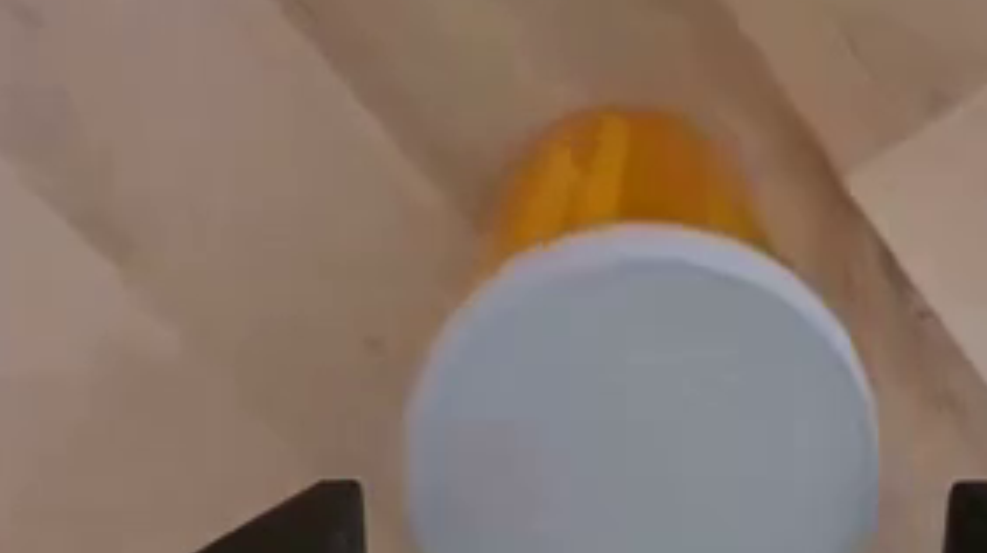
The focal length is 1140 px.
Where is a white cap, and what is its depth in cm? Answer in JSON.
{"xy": [645, 442], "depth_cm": 9.3}
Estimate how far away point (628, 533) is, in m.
0.10
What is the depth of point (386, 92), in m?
0.15
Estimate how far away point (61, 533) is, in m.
0.18
